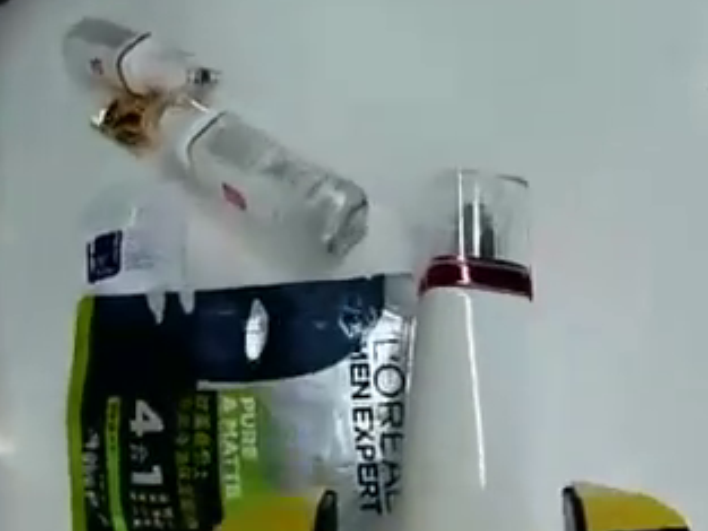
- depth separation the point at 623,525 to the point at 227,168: 12.0 cm.
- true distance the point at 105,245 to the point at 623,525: 23.2 cm.
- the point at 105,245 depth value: 21.2 cm.
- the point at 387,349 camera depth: 18.0 cm.
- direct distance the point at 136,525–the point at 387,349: 12.8 cm.
